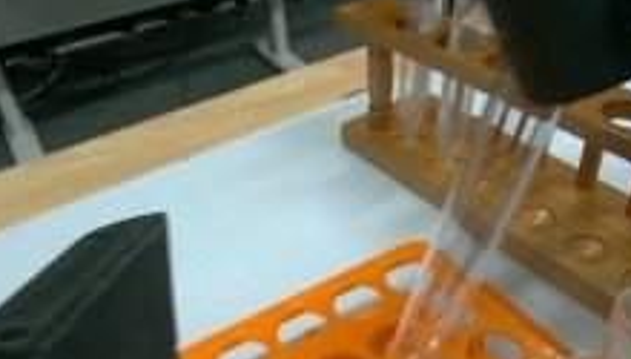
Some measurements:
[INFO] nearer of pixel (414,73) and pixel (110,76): Pixel (414,73).
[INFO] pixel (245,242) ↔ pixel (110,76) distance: 1.74m.
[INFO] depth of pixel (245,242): 0.32m.
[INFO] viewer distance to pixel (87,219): 0.34m.
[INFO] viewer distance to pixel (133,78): 1.89m.
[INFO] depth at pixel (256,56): 1.98m.
